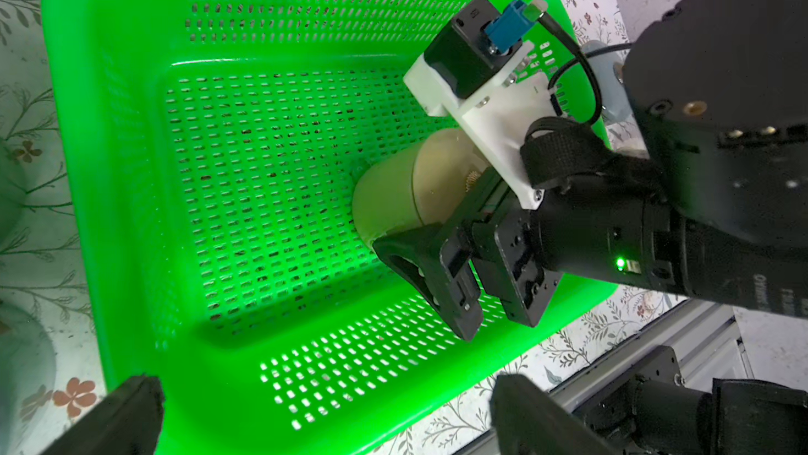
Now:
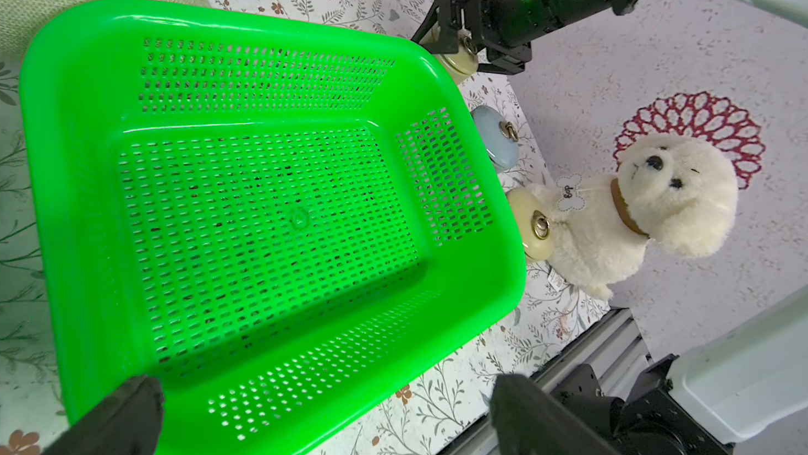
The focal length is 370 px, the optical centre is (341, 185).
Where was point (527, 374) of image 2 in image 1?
[598, 353]
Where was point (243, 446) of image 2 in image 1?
[298, 438]
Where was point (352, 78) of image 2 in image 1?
[434, 3]
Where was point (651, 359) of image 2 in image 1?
[742, 344]
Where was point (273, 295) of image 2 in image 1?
[329, 255]
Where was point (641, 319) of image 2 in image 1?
hidden
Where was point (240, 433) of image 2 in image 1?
[295, 419]
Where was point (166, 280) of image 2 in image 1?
[218, 233]
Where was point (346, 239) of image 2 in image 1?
hidden
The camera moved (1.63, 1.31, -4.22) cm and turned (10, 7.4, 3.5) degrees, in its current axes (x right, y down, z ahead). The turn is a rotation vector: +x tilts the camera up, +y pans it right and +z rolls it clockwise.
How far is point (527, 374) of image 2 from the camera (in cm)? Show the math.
Same point in image 1: (598, 353)
Lens distortion: small, but non-square pixels can throw off triangulation
Depth: about 44.0 cm
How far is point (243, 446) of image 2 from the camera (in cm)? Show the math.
Same point in image 1: (298, 438)
Lens distortion: small, but non-square pixels can throw off triangulation
Depth: about 18.2 cm
